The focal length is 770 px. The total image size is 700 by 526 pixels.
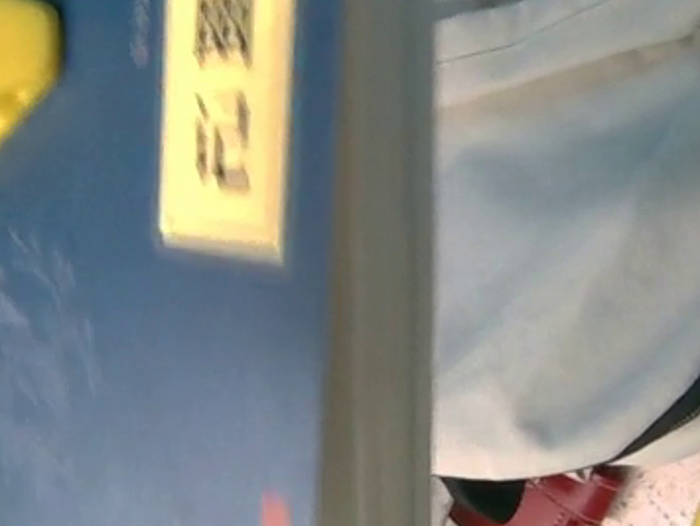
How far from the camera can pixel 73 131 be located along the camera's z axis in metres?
0.15

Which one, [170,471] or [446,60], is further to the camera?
[446,60]

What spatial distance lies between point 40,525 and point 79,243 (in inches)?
2.54

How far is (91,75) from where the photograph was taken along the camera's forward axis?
0.14 meters

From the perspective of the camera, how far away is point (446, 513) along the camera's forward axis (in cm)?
38.2

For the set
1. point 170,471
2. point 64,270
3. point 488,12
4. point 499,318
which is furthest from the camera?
point 488,12

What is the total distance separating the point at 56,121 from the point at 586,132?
0.686 feet

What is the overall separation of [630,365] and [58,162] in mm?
183

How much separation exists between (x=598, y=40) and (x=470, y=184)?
3.16 inches

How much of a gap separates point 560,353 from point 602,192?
0.06m

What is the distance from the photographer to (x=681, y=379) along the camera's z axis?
0.775ft

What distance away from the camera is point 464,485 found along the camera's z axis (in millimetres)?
337

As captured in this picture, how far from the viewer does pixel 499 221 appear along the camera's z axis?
31.7cm

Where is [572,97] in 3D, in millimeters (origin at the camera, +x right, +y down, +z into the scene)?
(87, -65, 309)

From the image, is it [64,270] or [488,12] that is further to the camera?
[488,12]

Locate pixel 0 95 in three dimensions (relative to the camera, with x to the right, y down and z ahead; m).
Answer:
(-0.071, -0.034, 0.152)

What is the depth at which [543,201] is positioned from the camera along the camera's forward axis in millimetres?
302

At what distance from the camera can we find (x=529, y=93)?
0.33 m

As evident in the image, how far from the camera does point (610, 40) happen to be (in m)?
0.29

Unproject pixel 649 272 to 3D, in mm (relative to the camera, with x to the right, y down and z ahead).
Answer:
(96, 3, 256)

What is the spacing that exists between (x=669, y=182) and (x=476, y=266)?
8.1 centimetres

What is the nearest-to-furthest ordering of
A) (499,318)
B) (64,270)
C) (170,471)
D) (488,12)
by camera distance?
1. (170,471)
2. (64,270)
3. (499,318)
4. (488,12)

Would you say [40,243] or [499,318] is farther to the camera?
[499,318]
